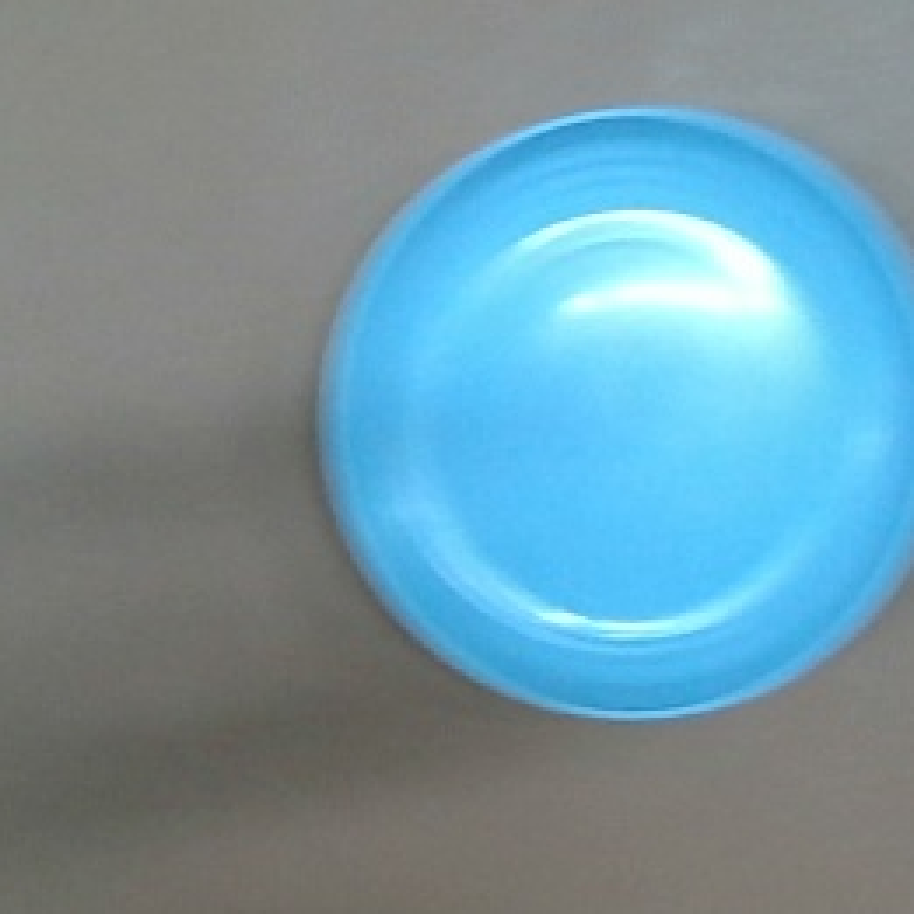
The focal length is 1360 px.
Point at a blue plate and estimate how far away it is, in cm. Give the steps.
Location: (639, 397)
Opposite edges: (637, 110), (637, 716)
Size in pixels = 716 − 110 = 606 px
Real size ≈ 19.5 cm
Depth = focal length × real size ÷ size in pixels = 1360 × 19.5 ÷ 606 = 43.8 cm
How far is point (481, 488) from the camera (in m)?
0.457
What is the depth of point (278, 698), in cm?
47.6
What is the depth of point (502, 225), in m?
0.438
